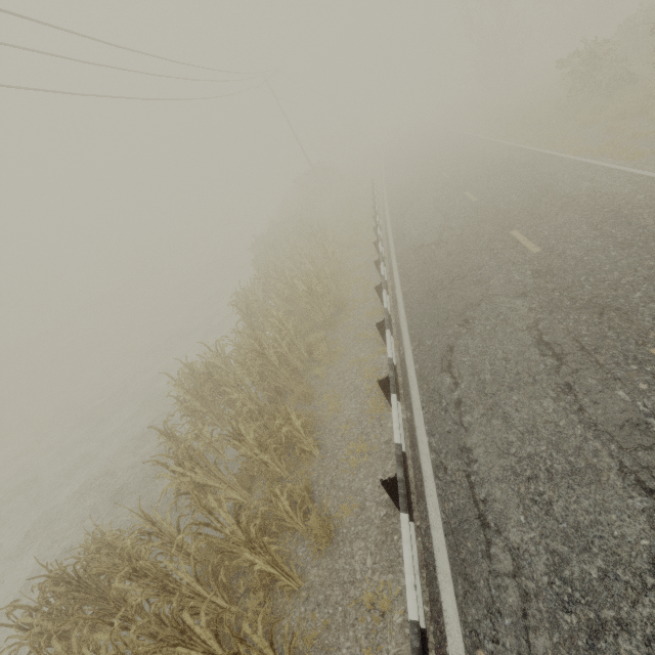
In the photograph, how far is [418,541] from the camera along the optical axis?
4473 mm

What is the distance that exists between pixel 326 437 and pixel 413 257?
7495 mm

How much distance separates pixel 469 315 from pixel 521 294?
116 centimetres

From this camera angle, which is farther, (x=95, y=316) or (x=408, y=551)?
(x=95, y=316)

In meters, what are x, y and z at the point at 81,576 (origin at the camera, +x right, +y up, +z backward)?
(-4.14, -4.19, -5.50)

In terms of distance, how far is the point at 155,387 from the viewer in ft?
49.4

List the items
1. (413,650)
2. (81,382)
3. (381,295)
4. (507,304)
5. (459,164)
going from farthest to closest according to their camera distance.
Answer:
(81,382)
(459,164)
(381,295)
(507,304)
(413,650)

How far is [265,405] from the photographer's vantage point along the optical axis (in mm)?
8539

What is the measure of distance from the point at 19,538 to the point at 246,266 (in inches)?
849

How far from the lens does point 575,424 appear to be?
14.8ft

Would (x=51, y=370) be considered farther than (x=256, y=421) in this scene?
Yes

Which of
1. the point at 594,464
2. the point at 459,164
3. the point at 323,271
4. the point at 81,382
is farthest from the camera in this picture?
the point at 81,382

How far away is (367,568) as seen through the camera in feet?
14.9

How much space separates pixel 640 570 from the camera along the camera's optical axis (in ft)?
10.4

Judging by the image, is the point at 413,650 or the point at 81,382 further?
the point at 81,382

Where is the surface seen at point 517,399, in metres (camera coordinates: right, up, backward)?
(3.05, -1.16, -5.27)

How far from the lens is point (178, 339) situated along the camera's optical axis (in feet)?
65.2

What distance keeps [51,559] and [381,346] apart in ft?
33.6

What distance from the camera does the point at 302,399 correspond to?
26.2ft

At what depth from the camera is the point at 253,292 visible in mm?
14156

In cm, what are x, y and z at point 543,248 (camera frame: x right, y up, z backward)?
(544, 199, -823)
